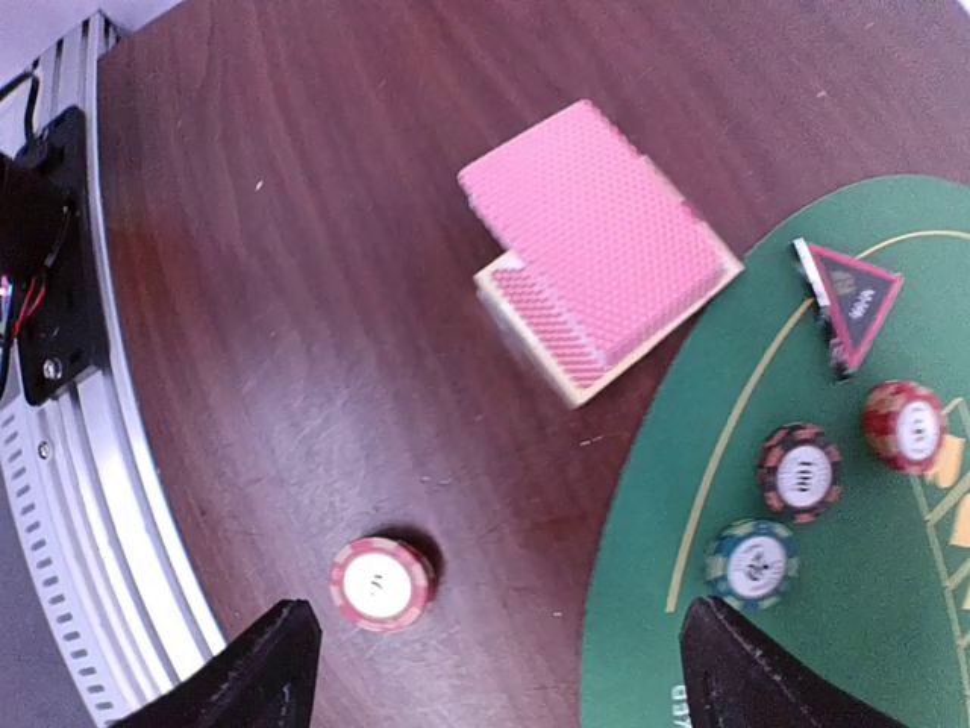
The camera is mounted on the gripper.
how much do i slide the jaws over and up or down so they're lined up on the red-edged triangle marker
Right: 16.9 centimeters / up: 3.7 centimeters.

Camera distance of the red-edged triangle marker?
19.8 centimeters.

